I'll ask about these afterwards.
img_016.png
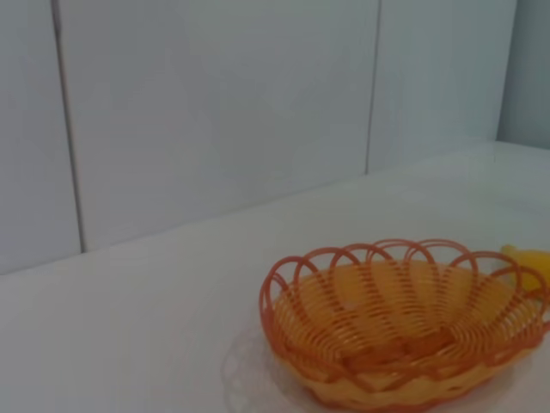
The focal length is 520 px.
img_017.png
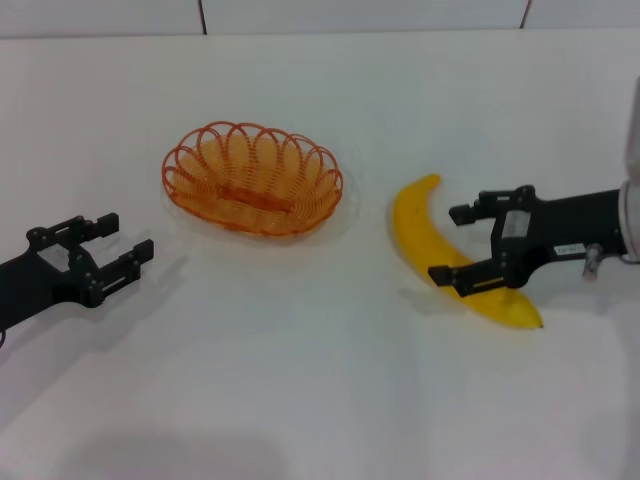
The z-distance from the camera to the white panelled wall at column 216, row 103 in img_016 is 50.2 cm.
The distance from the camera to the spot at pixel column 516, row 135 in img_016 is 92.0 cm.
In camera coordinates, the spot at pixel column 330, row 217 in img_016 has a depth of 55.0 cm.
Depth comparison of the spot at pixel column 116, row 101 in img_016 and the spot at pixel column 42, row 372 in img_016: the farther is the spot at pixel column 116, row 101 in img_016.
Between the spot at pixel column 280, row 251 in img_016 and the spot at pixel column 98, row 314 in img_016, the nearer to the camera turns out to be the spot at pixel column 98, row 314 in img_016.
